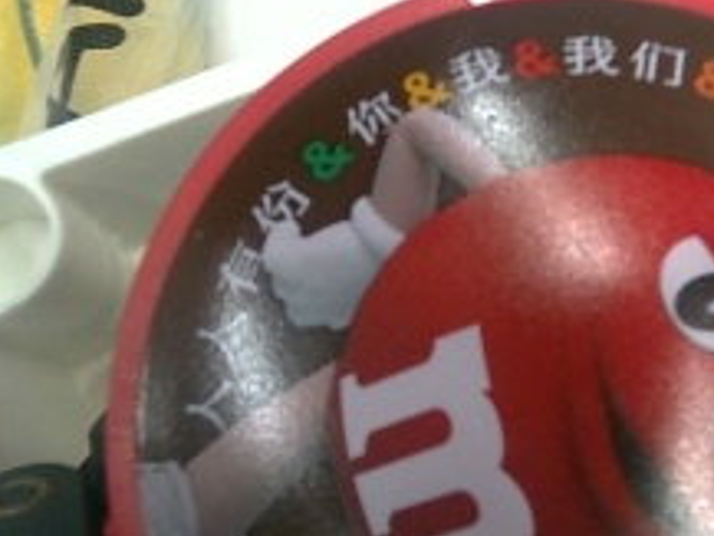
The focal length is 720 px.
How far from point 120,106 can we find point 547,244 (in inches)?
2.40

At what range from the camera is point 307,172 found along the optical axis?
0.047m

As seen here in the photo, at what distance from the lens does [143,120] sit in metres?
0.087

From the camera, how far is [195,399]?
0.152ft

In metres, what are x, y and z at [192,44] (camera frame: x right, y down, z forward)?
(-0.031, -0.043, 0.143)

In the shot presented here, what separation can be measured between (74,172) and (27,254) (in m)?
0.011

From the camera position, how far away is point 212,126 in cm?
9.1

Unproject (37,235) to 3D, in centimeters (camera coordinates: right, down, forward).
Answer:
(-3.6, -0.4, 8.7)

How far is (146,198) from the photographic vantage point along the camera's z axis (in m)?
0.098

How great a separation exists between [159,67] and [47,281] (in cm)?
6.2

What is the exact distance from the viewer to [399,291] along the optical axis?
45mm

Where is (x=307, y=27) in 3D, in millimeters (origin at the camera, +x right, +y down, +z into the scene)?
(-11, -59, 181)

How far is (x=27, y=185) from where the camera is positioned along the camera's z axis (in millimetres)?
86

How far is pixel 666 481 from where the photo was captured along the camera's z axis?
0.040 meters

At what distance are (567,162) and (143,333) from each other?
2.9 centimetres

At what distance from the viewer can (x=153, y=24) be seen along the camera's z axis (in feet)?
0.445
